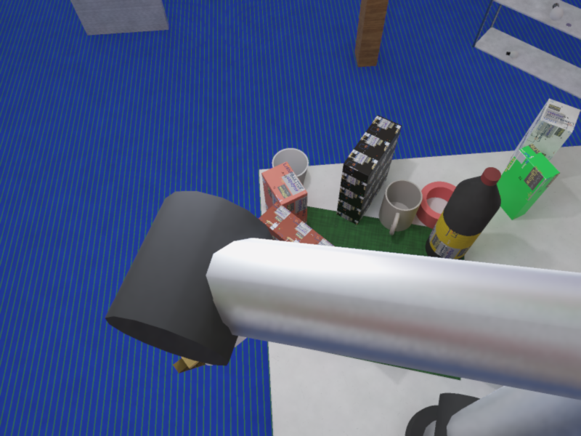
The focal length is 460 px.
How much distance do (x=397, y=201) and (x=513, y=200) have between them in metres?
0.27

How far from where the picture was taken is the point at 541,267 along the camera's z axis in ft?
3.46

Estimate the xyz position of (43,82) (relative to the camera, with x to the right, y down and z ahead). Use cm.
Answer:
(-121.3, -66.5, 224.4)

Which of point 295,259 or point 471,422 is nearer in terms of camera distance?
point 295,259

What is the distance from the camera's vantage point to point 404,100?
214.1 centimetres

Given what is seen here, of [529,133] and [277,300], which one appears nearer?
[277,300]

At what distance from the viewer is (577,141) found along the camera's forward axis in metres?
2.01

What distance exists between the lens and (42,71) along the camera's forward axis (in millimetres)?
2281

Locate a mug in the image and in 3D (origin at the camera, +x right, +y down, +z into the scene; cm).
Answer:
(401, 199), at (27.2, -4.6, 112.4)

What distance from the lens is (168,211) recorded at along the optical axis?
36.3 centimetres

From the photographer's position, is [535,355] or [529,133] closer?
[535,355]

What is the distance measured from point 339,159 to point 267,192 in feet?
3.31

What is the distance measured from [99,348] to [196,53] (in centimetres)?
149.1

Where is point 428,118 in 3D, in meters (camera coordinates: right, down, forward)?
(0.631, -0.456, 2.087)

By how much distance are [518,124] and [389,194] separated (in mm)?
1294

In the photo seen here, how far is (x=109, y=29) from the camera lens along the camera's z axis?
2380 millimetres

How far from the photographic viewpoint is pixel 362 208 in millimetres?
1061

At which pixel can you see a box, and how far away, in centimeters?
(550,128), 100.5 centimeters

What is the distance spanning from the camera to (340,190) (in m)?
1.03
